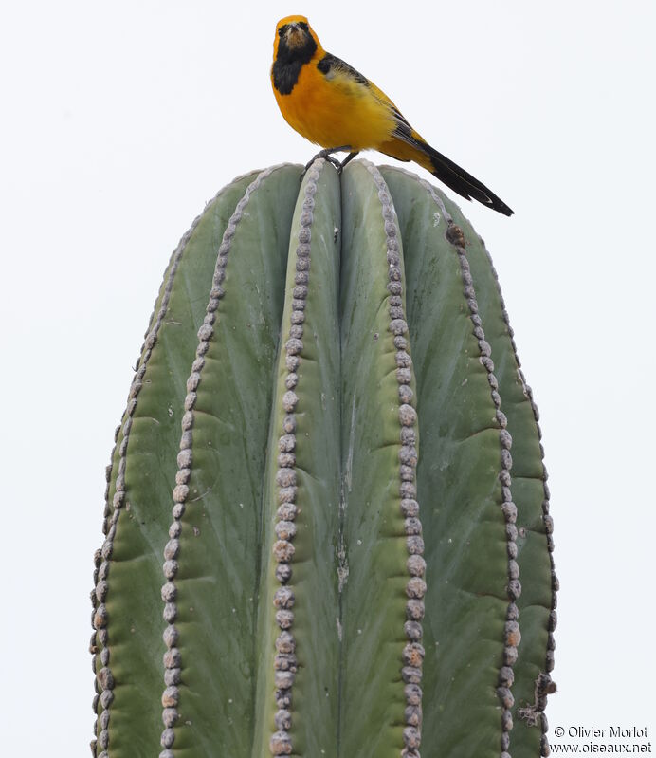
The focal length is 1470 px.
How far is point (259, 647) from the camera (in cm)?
64.7
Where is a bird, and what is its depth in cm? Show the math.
Position in the image: (353, 112)
Endpoints: (273, 53), (510, 214)
Apparent size = √((510 − 273)² + (214 − 53)²) = 287 px
Real size ≈ 16.0 cm
Distance from the camera = focal length × real size / apparent size = 1470 × 16.0 / 287 = 82.0 cm
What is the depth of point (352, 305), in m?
0.678
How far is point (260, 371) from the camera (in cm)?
67.1
